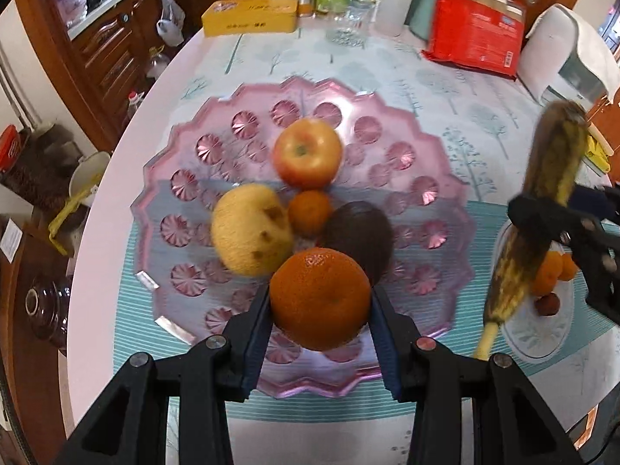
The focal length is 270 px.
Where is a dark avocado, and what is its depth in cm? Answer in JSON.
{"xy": [361, 236], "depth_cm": 18.9}
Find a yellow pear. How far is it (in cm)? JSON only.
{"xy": [251, 228], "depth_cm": 17.5}
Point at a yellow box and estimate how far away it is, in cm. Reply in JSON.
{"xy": [249, 15], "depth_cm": 36.4}
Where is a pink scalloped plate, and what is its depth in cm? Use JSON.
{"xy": [404, 157], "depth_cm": 24.2}
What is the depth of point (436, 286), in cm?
18.5
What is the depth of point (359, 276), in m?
0.107
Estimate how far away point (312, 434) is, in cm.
17.6
